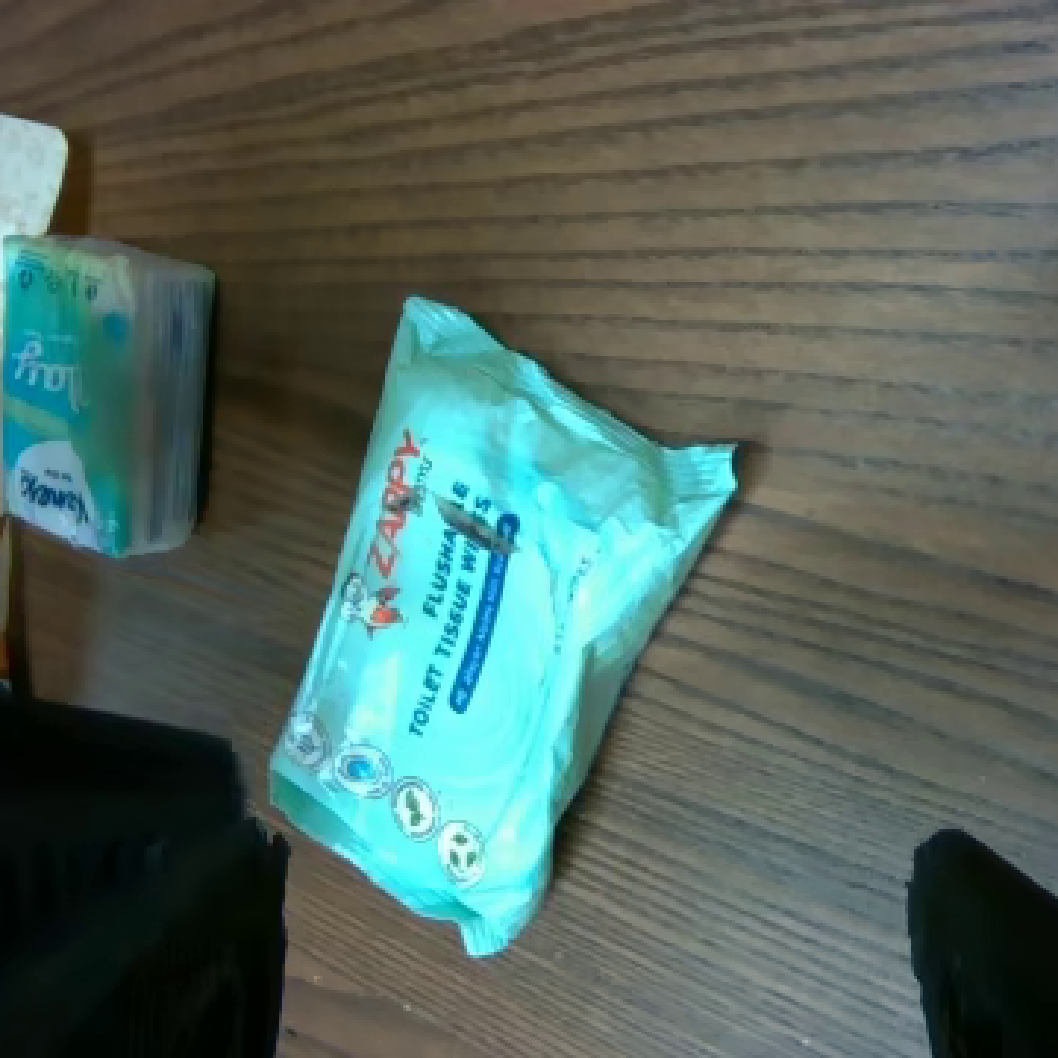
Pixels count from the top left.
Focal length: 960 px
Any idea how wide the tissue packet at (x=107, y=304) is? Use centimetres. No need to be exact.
5 cm
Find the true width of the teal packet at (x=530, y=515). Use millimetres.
66 mm
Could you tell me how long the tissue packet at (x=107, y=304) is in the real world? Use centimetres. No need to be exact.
8 cm
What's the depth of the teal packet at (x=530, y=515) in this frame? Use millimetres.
180 mm
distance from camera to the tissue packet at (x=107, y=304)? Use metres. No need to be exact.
0.22 m
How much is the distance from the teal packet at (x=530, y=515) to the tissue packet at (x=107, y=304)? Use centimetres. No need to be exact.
12 cm
